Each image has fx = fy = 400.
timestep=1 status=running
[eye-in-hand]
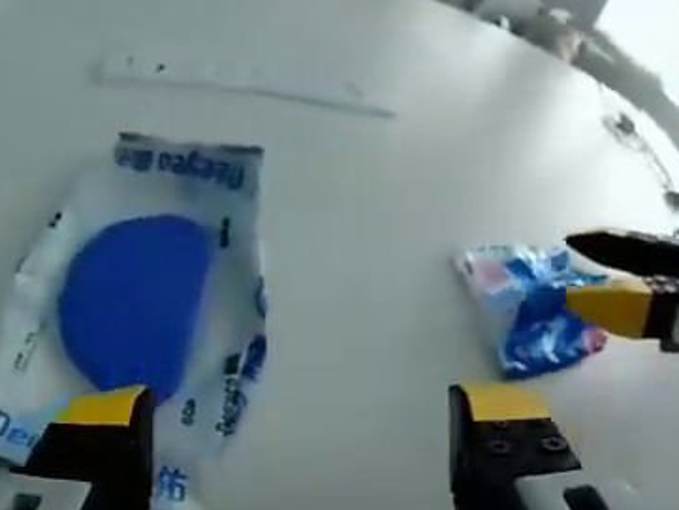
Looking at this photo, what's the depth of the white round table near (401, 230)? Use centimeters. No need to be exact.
29

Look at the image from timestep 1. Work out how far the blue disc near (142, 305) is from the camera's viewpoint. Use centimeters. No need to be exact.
18

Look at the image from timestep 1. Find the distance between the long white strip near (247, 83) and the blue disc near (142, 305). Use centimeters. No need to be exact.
24

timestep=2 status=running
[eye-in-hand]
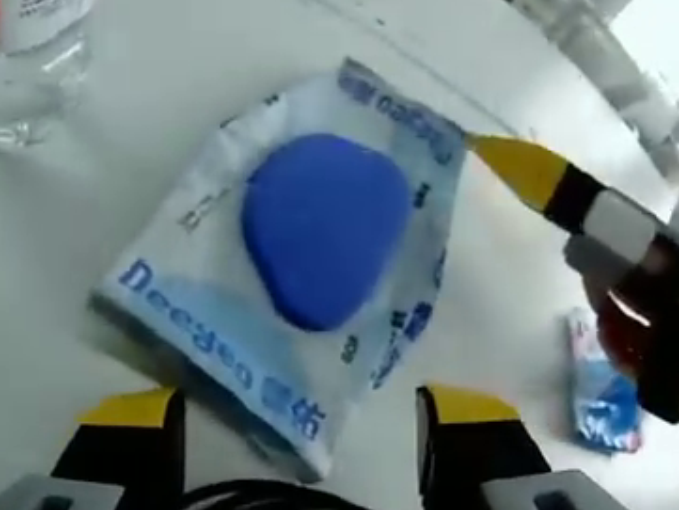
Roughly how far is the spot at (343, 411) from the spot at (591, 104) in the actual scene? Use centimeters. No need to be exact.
83

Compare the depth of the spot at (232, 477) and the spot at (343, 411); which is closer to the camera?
spot at (232, 477)

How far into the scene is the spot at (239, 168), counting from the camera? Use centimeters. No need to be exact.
17

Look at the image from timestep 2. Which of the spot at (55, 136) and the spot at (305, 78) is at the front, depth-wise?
spot at (55, 136)

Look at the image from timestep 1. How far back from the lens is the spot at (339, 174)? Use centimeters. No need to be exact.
30

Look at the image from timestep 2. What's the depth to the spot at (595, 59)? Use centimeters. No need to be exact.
137

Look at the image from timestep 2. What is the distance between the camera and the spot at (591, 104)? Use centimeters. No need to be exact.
67

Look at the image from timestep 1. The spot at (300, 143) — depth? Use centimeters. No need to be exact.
31

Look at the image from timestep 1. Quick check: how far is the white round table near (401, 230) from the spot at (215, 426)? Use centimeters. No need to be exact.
19

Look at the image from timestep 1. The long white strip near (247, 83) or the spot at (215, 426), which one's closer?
spot at (215, 426)

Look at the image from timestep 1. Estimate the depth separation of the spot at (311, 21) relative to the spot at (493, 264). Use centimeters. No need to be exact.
20

